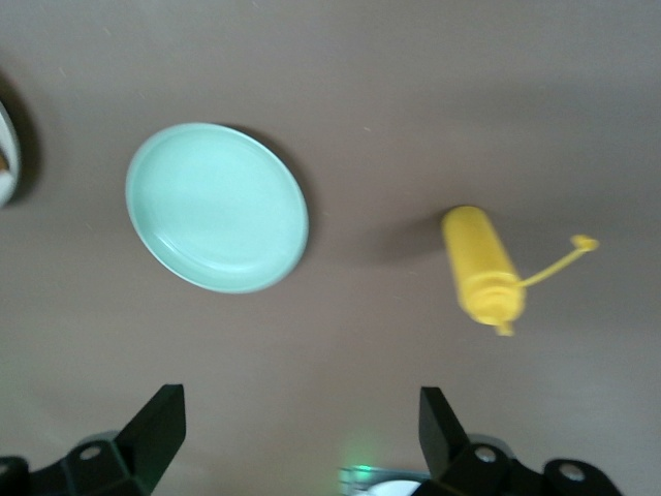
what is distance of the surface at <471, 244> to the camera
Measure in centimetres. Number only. 35.9
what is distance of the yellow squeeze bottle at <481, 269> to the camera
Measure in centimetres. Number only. 32.2
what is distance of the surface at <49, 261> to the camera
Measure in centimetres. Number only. 52.6
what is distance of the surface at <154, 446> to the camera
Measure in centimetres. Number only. 12.3
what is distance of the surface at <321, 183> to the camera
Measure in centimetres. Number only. 43.3
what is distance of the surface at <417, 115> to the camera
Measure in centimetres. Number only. 38.8
